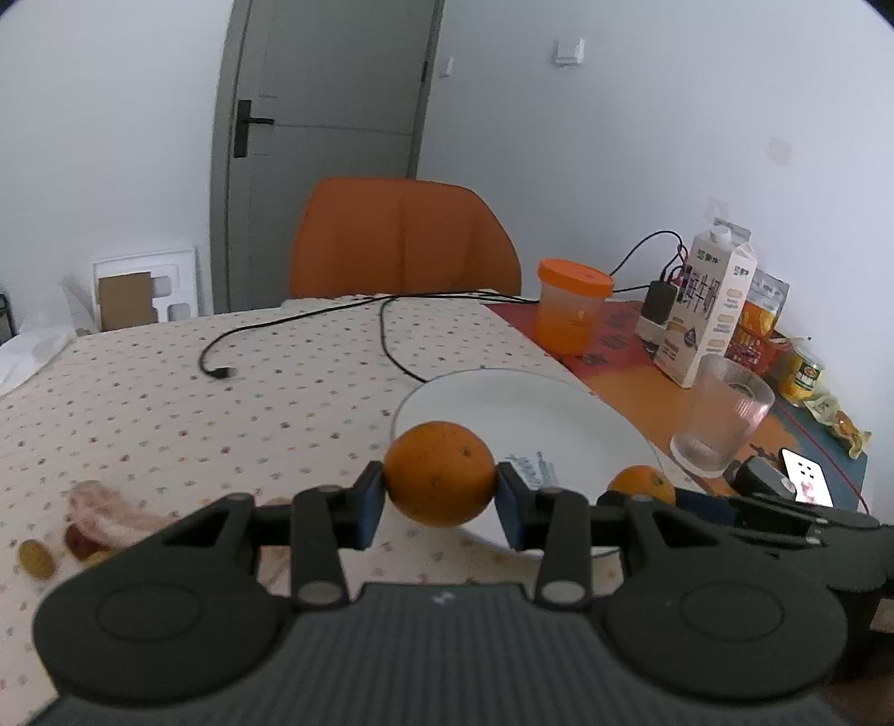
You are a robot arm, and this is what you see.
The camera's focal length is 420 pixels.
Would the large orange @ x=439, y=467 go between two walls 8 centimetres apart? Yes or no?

Yes.

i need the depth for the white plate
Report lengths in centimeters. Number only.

35.6

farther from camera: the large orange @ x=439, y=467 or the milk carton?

milk carton

